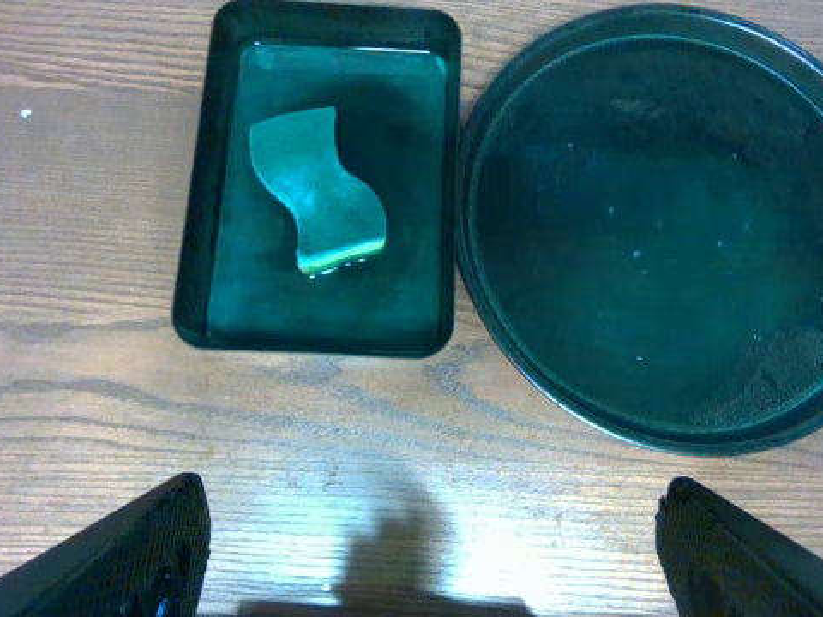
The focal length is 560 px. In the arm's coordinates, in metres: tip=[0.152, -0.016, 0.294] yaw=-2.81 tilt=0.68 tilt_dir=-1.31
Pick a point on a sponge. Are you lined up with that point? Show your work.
Sponge: at (318, 189)
Spot straight below the gripper: (404, 452)
Error right in the picture ≈ -0.067 m
Error up in the picture ≈ 0.182 m
Picture right, in the arm's axes = (cos(yaw), sin(yaw)) = (cos(-2.81), sin(-2.81)) = (-0.946, -0.326)
Picture up, in the arm's axes = (-sin(yaw), cos(yaw)) = (0.326, -0.946)
Move = error right × picture right + error up × picture up = -0.067 × (-0.946, -0.326) + 0.182 × (0.326, -0.946) = (0.123, -0.150) m
Target = tip + move = (0.152, -0.016) + (0.123, -0.150) = (0.275, -0.166) m
Length of the move = √(0.123² + (-0.150)²) = 0.194 m
Lined up (within 0.02 m)? 0.194 ≥ 0.02, so no
